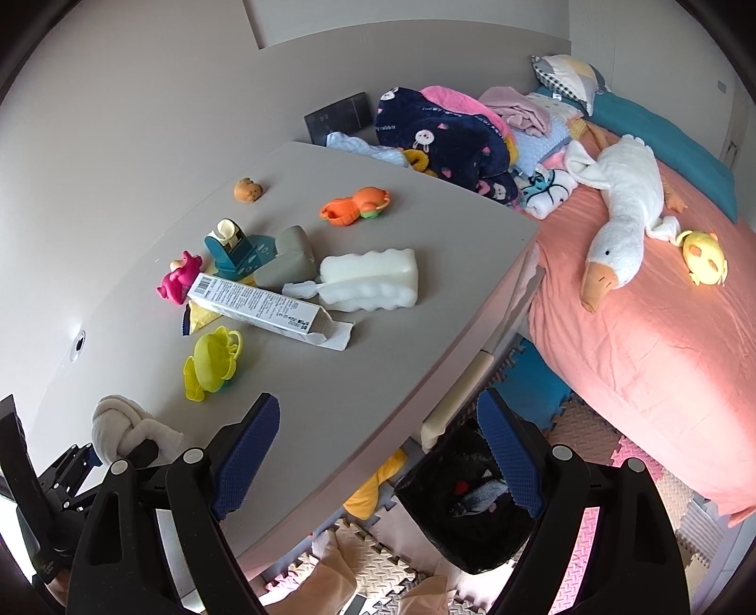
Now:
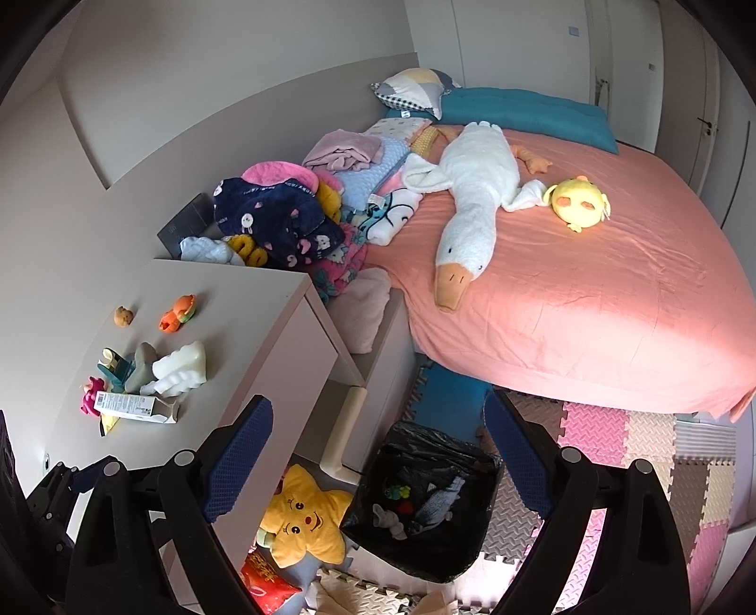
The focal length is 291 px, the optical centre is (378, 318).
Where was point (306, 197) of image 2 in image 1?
[498, 140]
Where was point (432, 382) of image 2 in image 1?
[518, 367]
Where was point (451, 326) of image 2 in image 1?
[572, 323]
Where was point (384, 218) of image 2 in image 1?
[546, 192]
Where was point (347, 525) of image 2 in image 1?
[405, 488]
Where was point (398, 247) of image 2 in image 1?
[552, 226]
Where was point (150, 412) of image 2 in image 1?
[307, 326]
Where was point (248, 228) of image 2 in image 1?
[424, 146]
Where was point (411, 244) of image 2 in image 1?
[564, 229]
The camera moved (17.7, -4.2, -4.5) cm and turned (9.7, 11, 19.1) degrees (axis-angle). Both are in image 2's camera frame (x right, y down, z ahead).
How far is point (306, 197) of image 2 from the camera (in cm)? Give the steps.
Match in image 1: (498, 140)
Lens distortion: too large to triangulate
Depth ≈ 55.9 cm
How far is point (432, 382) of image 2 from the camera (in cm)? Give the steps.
Match in image 1: (518, 367)
Lens distortion: too large to triangulate
Depth ≈ 102.7 cm
